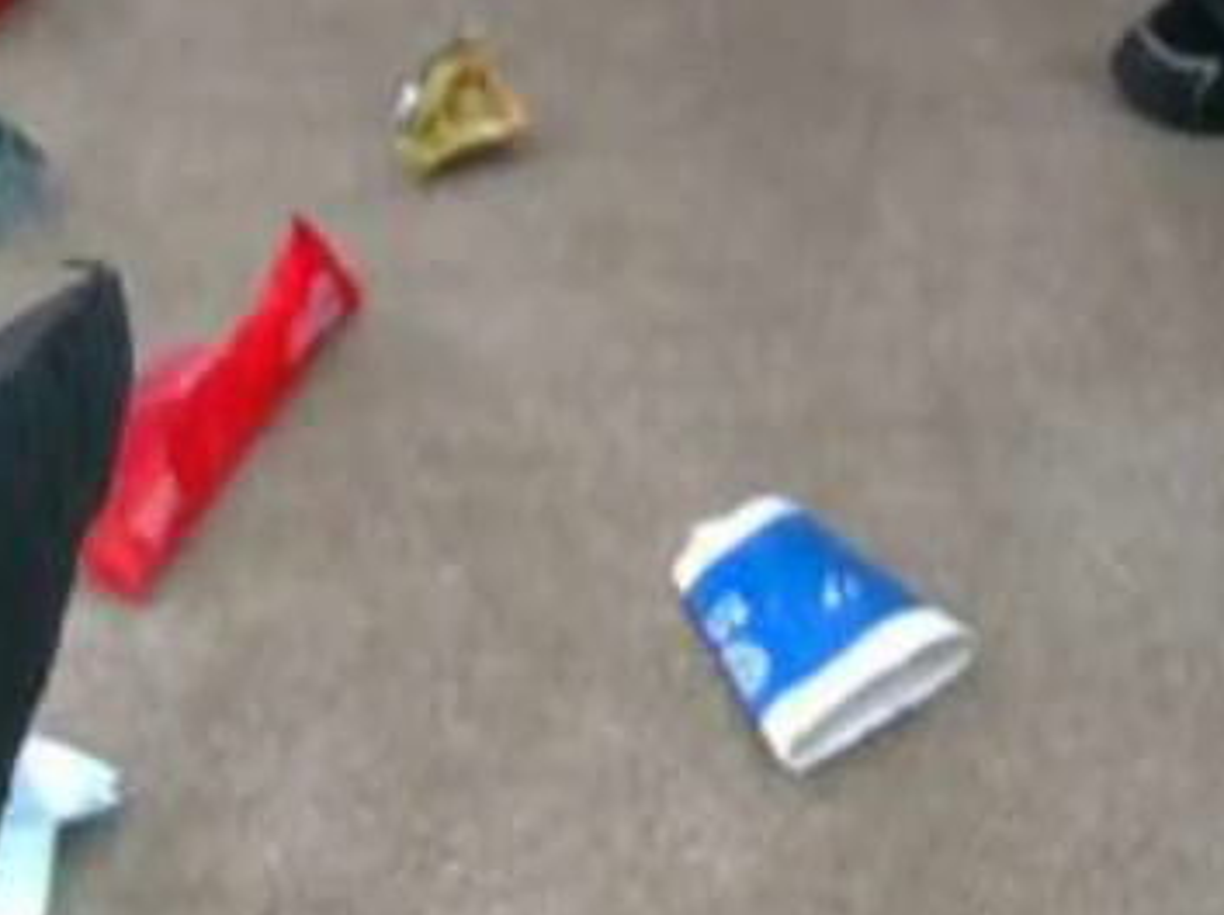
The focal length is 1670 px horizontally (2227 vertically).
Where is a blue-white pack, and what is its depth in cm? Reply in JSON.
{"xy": [820, 632], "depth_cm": 76.7}
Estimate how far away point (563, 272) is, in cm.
101.0
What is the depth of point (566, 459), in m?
0.882
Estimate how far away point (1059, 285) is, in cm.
104.2
